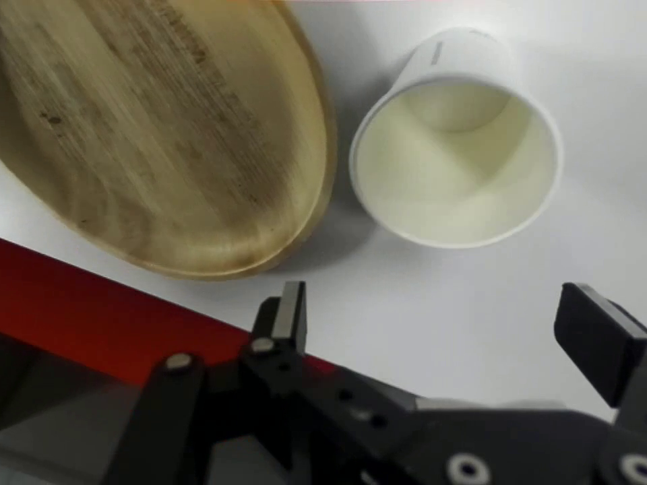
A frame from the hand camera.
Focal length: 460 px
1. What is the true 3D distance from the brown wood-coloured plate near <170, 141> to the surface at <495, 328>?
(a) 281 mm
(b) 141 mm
a
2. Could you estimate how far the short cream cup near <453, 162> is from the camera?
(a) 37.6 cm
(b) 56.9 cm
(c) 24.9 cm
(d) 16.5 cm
c
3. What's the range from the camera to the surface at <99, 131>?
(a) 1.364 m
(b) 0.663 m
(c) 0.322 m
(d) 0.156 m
c
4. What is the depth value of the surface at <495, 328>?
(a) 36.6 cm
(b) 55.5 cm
a
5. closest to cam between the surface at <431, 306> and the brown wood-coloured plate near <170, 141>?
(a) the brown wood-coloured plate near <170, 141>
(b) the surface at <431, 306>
a
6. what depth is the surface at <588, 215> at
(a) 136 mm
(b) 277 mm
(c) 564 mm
b
